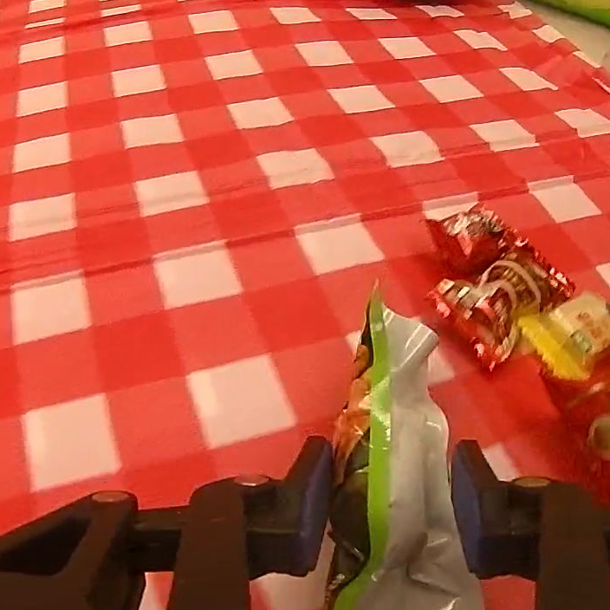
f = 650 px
(1) Would a gripper nudging the red snack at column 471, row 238 straight to the image's closest side edge push it right or left?
(A) right
(B) left
Solution: A
(2) If one sentence says the red snack is not left of centre and another says the red snack is not right of centre, which sentence is correct, the second or the first?
(A) the second
(B) the first
Solution: B
